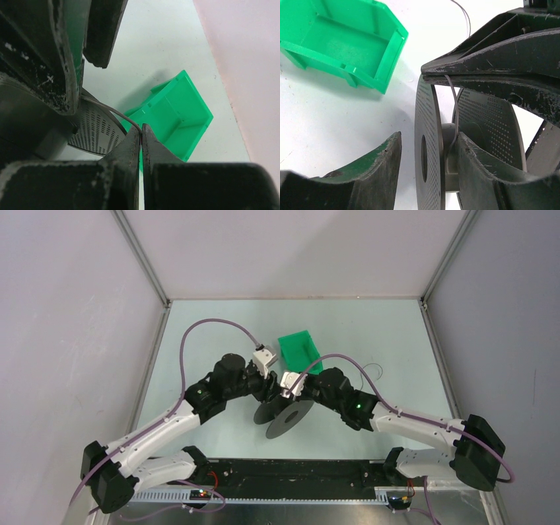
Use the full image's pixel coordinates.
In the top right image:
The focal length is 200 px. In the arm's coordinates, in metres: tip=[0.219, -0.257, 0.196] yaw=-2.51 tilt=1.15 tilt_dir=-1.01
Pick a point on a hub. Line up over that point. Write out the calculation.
Hub: at (450, 153)
Going straight down, the gripper lands at: (427, 138)
Offset right in the image ≈ 0.020 m
Offset up in the image ≈ -0.011 m
Image right, in the arm's axes = (cos(yaw), sin(yaw)) = (cos(-2.51), sin(-2.51)) = (-0.807, -0.590)
Image up, in the arm's axes = (-sin(yaw), cos(yaw)) = (0.590, -0.807)
Move = offset right * image right + offset up * image up = 0.020 * (-0.807, -0.590) + (-0.011) * (0.590, -0.807) = (-0.023, -0.003) m
Goal = tip + move = (0.219, -0.257) + (-0.023, -0.003) = (0.196, -0.260) m
Distance to move = sqrt((-0.023)^2 + (-0.003)^2) = 0.023 m
Lined up before the move (within 0.02 m)? 0.023 >= 0.02, so no
